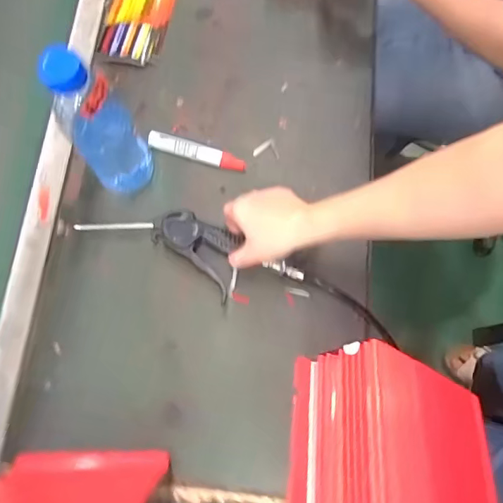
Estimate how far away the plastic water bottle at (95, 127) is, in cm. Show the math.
Opposite edges: (44, 49), (144, 187)
Actual size: about 18.6 cm
Size in the image = sqrt((144 - 44)^2 + (187 - 49)^2) = 170 px
Focal length: about 480 px
Depth = focal length * actual size / size in the image = 480 * 18.6 / 170 = 52.5 cm
